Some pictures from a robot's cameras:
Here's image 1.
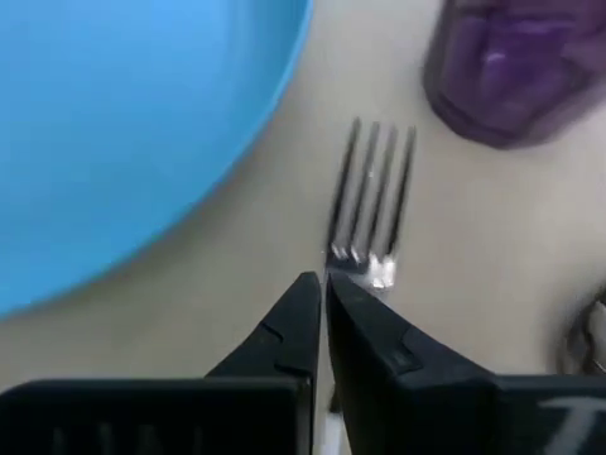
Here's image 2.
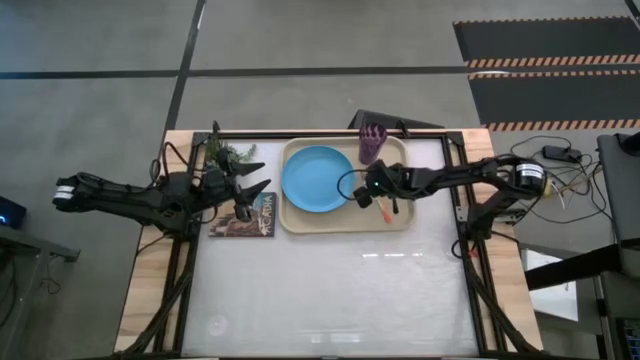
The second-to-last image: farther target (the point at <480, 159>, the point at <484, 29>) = point at <480, 159>
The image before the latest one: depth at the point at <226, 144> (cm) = 14.1
